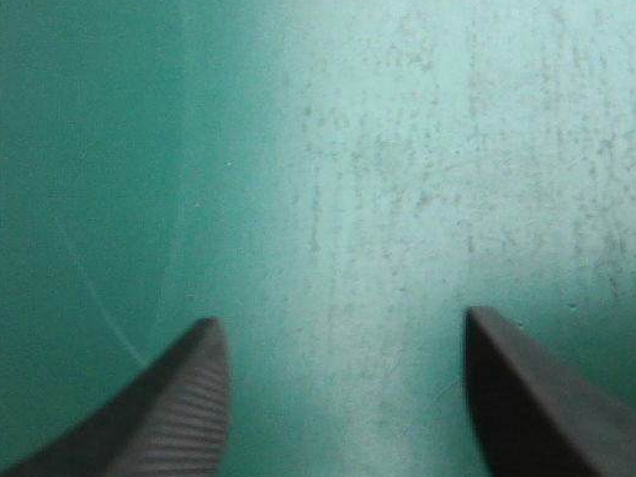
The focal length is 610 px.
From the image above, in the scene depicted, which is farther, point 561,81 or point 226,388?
point 561,81

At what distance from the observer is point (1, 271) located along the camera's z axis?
27.7 centimetres

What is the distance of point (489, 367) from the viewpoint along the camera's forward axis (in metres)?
0.103

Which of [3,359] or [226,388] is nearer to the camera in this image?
[226,388]

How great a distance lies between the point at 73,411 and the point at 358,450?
0.124 m

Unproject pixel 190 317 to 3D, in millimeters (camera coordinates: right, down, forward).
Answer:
(-58, 36, 283)

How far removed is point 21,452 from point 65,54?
18.1cm

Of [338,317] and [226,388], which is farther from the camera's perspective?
[338,317]

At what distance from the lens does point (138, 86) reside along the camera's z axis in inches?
11.83

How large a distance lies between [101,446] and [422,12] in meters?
0.299

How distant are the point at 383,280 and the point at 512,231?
71mm

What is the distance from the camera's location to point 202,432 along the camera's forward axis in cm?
10.3

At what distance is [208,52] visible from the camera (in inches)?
12.09

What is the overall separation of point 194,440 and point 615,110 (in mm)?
305

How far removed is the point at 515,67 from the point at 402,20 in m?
0.067

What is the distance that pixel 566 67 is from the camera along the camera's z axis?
0.326 metres

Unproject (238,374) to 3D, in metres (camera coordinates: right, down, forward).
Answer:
(-0.036, 0.061, 0.281)

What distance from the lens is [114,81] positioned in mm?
299

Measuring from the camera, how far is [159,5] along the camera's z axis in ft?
1.015

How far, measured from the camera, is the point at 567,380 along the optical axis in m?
0.088

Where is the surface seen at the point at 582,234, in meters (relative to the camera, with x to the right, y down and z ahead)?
(0.135, -0.002, 0.309)
